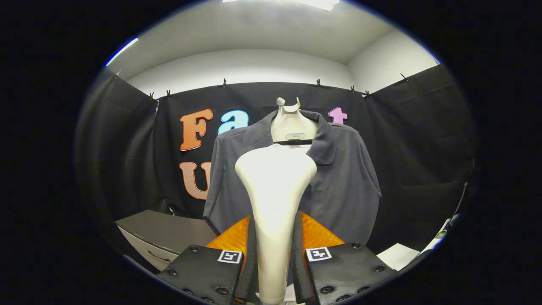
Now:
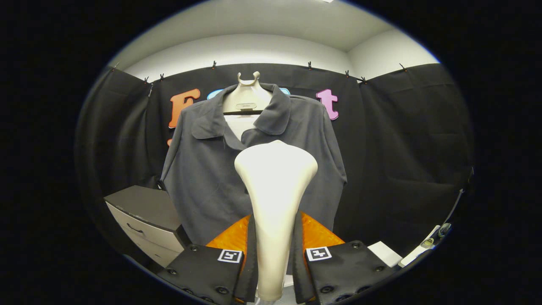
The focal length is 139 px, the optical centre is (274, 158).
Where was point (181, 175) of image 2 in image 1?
[230, 209]
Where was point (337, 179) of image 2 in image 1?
[376, 196]
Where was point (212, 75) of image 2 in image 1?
[223, 94]
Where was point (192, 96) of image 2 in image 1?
[204, 117]
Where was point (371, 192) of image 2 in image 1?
[385, 201]
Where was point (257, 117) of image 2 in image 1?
[308, 147]
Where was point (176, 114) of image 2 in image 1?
[189, 137]
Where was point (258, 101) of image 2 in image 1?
[305, 130]
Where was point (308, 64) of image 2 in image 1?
[317, 82]
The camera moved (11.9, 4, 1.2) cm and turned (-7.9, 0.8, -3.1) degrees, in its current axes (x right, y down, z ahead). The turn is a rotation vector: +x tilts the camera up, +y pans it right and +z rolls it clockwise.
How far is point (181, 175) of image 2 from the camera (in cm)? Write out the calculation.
In image 1: (230, 209)
Lens distortion: too large to triangulate
Depth: about 28.6 cm
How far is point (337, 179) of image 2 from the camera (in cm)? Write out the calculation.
In image 1: (376, 196)
Lens distortion: too large to triangulate
Depth: about 28.8 cm
